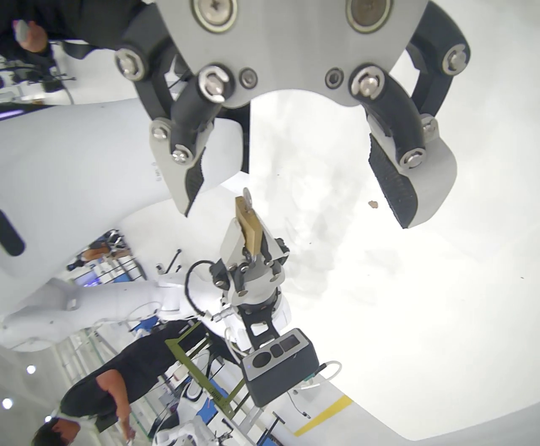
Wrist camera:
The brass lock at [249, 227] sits 6.5 in from the camera.
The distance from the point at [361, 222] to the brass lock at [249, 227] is 7.9 in.
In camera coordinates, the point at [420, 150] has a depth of 2.8 in.
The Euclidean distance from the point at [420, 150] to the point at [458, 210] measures 8.3 in.
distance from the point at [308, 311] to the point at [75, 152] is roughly 20.9 in
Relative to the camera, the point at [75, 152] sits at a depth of 10.9 in.
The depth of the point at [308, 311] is 19.2 in.
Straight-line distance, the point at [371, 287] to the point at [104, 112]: 21.7 in.
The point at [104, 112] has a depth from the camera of 12.9 in.
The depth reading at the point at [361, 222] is 12.0 in.
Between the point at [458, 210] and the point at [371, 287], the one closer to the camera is the point at [458, 210].
